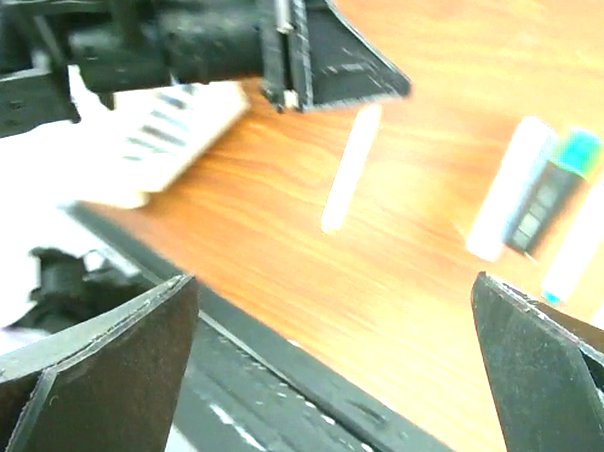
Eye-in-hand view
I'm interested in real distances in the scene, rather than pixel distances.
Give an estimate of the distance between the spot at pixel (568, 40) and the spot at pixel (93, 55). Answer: 0.369m.
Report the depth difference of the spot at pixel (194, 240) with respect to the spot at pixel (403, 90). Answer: 0.266m.
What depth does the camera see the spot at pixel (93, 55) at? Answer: 0.272m.
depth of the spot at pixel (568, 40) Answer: 0.391m.
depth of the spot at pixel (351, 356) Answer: 0.430m.
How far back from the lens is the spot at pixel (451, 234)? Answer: 0.405m.
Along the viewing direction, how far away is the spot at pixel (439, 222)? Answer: 0.414m.
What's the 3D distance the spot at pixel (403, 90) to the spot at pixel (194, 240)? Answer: 0.351m.
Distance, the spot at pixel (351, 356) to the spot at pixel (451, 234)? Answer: 0.142m.
